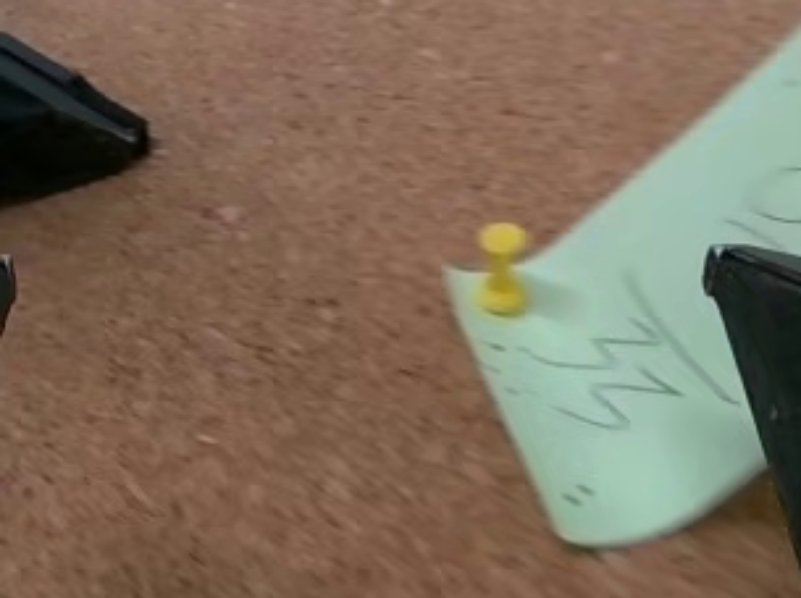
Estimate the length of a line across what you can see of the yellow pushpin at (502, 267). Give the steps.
Real size ≈ 1.4 cm
Opposite edges: (502, 224), (502, 316)
Apparent size = 316 − 224 = 92 px
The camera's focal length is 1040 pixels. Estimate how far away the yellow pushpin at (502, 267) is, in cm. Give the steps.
Depth = focal length × real size / apparent size = 1040 × 1.4 / 92 = 15.8 cm
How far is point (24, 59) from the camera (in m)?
0.187
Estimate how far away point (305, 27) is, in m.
0.230
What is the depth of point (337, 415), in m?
0.147
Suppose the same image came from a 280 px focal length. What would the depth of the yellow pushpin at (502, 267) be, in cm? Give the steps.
Depth = focal length × real size / apparent size = 280 × 1.4 / 92 = 4.3 cm
